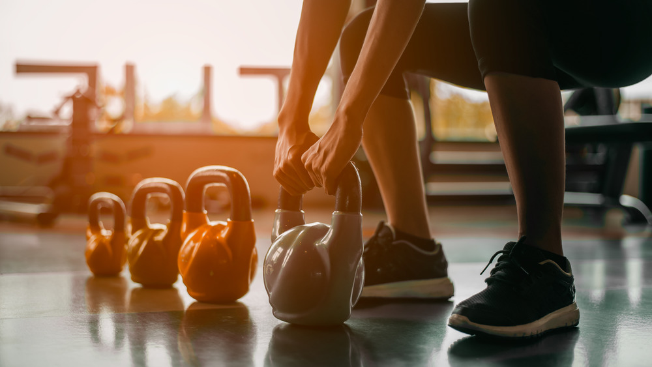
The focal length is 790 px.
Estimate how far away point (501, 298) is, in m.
1.386
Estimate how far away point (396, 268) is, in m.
1.705
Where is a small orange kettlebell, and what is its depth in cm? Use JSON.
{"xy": [218, 241], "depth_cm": 162.6}
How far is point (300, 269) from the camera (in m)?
1.384
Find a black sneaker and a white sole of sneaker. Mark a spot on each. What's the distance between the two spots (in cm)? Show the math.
Black sneaker: pixel (519, 296), depth ≈ 139.4 cm
White sole of sneaker: pixel (519, 330), depth ≈ 135.7 cm
Offset in the image plane ≈ 5.4 cm
Depth offset = 139.4 − 135.7 = 3.7 cm
Straight-line distance = √(offset in the image plane² + depth offset²) = √(5.4² + 3.7²) = 6.5 cm
